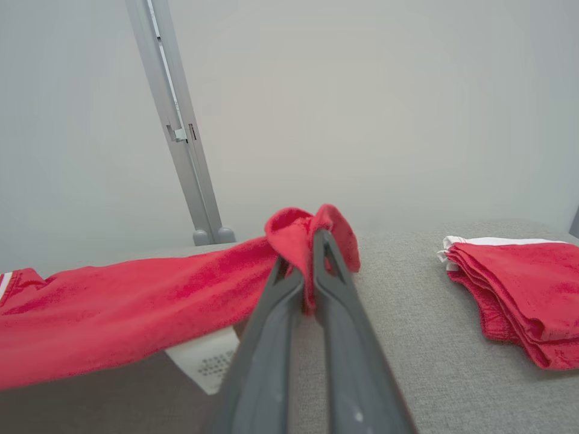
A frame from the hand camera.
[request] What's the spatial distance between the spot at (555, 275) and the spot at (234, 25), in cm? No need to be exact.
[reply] About 62cm apart.
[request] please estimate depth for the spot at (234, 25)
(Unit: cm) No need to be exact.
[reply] The camera is 56cm from the spot at (234, 25).
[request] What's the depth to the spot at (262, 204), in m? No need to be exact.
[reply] About 0.74m.
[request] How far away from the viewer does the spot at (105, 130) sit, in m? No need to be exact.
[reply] Its depth is about 0.67m.
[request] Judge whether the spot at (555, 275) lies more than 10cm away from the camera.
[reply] yes
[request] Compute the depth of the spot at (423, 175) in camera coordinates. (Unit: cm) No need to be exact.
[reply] I'd estimate 69cm.
